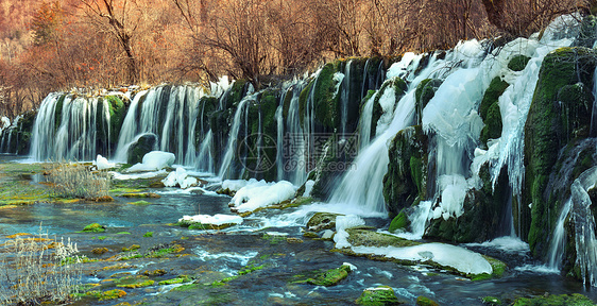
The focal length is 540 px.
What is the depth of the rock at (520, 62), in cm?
878.1
